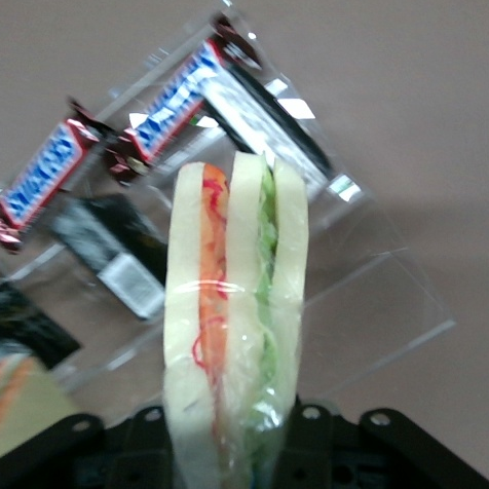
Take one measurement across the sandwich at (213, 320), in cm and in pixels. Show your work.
True span: about 3.9 cm
Edges: (165, 317), (299, 327)
Apparent span = sqrt((299 - 165)^2 + (327 - 317)^2) = 134 px
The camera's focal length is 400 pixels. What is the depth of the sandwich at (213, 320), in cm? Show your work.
Distance from the camera = focal length * true span / apparent span = 400 * 3.9 / 134 = 11.6 cm
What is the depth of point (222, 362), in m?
0.11
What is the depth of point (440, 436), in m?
0.36
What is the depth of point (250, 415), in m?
0.10
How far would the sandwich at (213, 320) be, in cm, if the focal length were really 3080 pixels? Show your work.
Distance from the camera = focal length * true span / apparent span = 3080 * 3.9 / 134 = 89.6 cm
